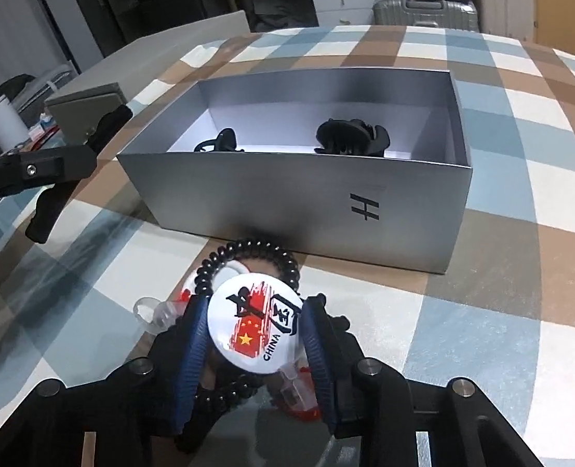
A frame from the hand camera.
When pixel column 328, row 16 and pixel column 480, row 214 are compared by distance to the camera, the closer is pixel column 480, row 214.
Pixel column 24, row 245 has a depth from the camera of 24 cm.
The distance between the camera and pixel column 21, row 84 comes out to 147 cm.
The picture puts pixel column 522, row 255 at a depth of 14 cm.
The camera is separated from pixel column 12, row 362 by 15 cm.
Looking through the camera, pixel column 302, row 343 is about 12 cm away.
